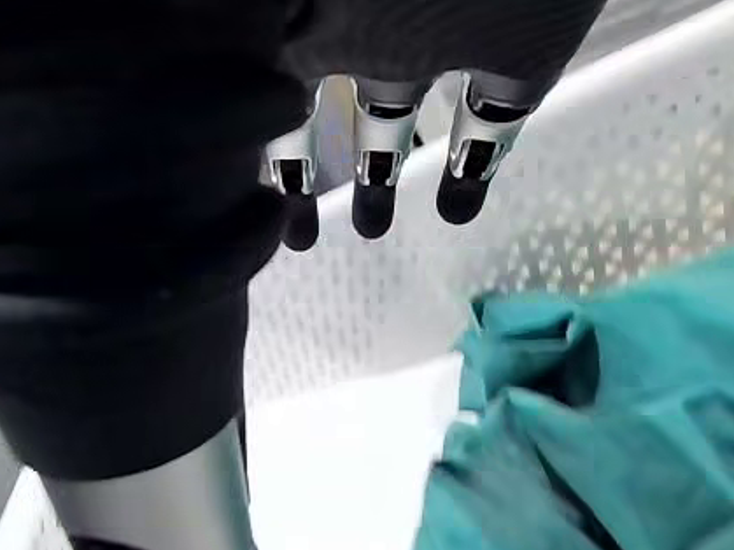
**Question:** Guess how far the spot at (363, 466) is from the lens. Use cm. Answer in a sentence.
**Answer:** Looking through the camera, the spot at (363, 466) is about 30.5 cm away.

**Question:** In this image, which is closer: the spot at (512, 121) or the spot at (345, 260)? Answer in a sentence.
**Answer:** From the camera's viewpoint, the closer of the spot at (512, 121) and the spot at (345, 260) is the spot at (512, 121).

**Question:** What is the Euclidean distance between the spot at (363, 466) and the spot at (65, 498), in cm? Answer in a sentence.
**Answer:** The 3D distance between the spot at (363, 466) and the spot at (65, 498) comes to 26.0 cm.

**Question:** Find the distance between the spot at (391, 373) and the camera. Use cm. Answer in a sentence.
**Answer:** The depth at the spot at (391, 373) is 32.5 cm.

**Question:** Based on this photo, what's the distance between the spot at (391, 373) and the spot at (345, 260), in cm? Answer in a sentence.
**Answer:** The segment joining the spot at (391, 373) and the spot at (345, 260) has a length of 8.9 cm.

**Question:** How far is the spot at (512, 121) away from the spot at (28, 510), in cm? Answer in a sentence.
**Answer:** Taking depth into account, the spot at (512, 121) and the spot at (28, 510) are 29.9 cm apart.

